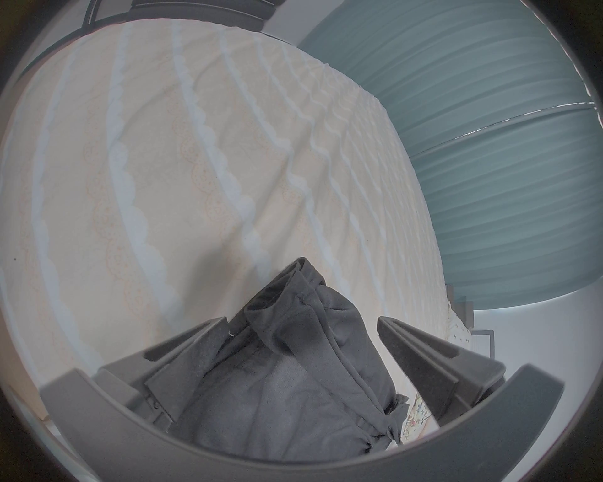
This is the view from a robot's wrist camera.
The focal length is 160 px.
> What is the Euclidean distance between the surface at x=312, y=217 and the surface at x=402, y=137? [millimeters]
1440 mm
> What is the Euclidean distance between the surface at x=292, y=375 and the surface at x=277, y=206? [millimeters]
157 mm
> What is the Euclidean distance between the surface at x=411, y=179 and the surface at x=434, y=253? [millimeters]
429 mm
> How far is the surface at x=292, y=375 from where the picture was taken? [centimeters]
12.1 cm
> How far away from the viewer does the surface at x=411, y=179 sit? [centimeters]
67.1 cm
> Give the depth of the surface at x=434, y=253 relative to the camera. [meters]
0.754 m
